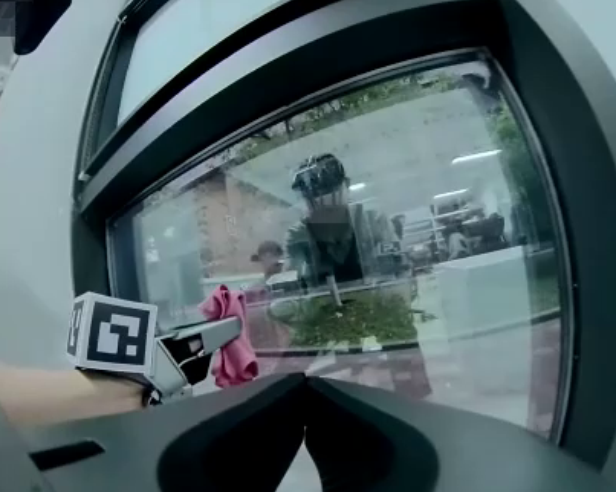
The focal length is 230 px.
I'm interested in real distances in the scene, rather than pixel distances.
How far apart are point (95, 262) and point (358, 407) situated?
28.46 inches

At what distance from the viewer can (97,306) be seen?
14.5 centimetres

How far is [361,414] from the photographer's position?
0.210ft

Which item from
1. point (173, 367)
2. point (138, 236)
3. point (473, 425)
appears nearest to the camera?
point (473, 425)

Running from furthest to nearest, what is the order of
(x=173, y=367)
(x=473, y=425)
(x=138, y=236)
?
(x=138, y=236) > (x=173, y=367) > (x=473, y=425)

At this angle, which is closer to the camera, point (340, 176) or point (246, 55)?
point (246, 55)

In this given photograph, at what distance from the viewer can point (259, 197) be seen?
0.402 meters

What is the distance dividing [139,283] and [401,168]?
27.28 inches

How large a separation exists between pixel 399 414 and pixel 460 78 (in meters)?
0.392

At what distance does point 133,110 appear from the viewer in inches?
13.48

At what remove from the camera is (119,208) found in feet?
1.619

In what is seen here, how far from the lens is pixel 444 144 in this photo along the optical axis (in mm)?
280

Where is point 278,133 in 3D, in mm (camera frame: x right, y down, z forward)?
(-48, -186, 361)

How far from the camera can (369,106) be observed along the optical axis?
31.1 cm

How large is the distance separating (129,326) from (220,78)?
12.50 inches

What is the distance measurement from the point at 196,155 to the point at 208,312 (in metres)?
0.282

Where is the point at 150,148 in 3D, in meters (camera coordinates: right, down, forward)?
(-0.267, -0.169, 0.336)

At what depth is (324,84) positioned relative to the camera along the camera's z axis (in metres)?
0.290

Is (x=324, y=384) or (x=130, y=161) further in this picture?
(x=130, y=161)

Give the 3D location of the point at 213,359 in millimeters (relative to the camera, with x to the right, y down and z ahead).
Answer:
(-125, 149, 269)

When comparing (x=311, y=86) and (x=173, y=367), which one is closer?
(x=173, y=367)

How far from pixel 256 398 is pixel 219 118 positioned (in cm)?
36.9

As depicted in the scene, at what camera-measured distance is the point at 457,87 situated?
0.255 meters
